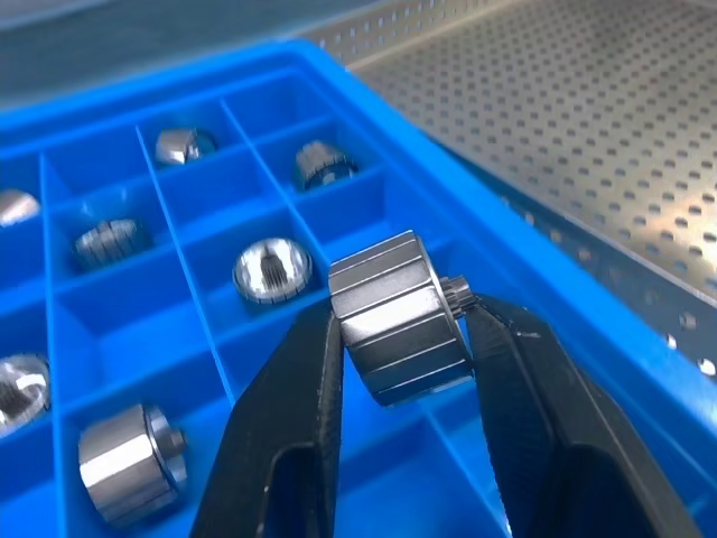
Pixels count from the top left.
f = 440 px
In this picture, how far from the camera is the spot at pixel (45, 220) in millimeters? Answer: 193
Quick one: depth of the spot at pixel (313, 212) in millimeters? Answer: 204
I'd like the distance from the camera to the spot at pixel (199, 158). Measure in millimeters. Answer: 220
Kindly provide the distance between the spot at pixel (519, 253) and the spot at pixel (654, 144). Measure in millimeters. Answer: 213
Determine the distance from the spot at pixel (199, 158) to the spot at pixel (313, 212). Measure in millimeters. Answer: 68
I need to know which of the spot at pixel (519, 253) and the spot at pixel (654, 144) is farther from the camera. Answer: spot at pixel (654, 144)
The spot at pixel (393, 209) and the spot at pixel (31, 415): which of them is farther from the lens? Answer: spot at pixel (393, 209)
